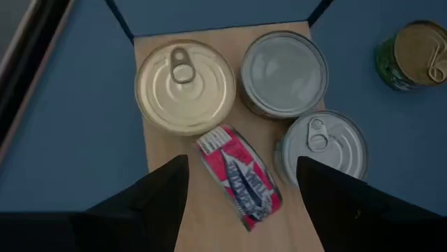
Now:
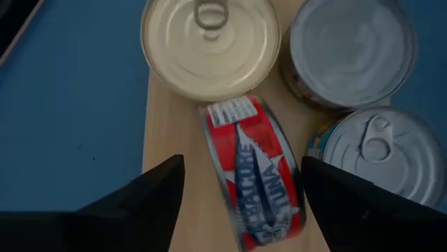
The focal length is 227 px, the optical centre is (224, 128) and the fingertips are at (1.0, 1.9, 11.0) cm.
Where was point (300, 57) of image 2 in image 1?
[252, 90]
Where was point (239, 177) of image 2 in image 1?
[231, 182]
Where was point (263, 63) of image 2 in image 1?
[227, 100]
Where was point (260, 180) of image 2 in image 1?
[245, 180]
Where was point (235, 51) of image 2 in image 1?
[205, 95]
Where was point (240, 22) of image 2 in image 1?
[204, 73]
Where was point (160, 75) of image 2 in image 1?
[154, 121]
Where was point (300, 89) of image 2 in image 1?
[258, 111]
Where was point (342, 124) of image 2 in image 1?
[291, 130]
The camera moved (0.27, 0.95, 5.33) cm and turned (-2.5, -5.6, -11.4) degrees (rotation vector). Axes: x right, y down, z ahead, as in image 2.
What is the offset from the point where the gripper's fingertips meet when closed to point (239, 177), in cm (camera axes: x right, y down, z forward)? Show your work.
Same point in image 1: (231, 182)
Lens distortion: small
Corrected for the turn = (231, 182) rotated by (2.5, 5.6, 11.4) degrees = (243, 174)
Disparity in x = 243 - 239 = 4 px, too small to triangulate
Depth by eye ≈ 9.6 cm
Right of the camera = (x - centre x) · depth / focal length = (239 - 224) · 9.6 / 227 = 0.6 cm
Down from the camera = (y - centre y) · depth / focal length = (177 - 128) · 9.6 / 227 = 2.1 cm
From the fingertips = (right, down, depth) - fingertips = (0.6, 2.1, 9.6) - (1.0, 1.9, 11.0) = (-0.4, 0.2, -1.4) cm
Would closing now pinch that exact spot? yes
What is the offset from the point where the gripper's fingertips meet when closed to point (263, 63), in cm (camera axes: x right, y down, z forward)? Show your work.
Same point in image 1: (227, 100)
Lens distortion: small
Corrected for the turn = (227, 100) rotated by (2.5, 5.6, 11.4) degrees = (256, 93)
Disparity in y = 93 - 63 = 30 px
Pixels from centre = 93 - 128 = -35 px
Depth = (focal length · move down - pixels from centre · move ahead) / disparity = (227 · 0.95 - (-35) · 5.33) / 30 = (215.65 - (-186.55)) / 30 = 402.2 / 30 = 13.4 cm
Right of the camera = (x - centre x) · depth / focal length = (263 - 224) · 13.4 / 227 = 2.3 cm
Down from the camera = (y - centre y) · depth / focal length = (63 - 128) · 13.4 / 227 = -3.8 cm
From the fingertips = (right, down, depth) - fingertips = (2.3, -3.8, 13.4) - (1.0, 1.9, 11.0) = (1.3, -5.7, 2.4) cm
Would closing now pinch that exact spot? no
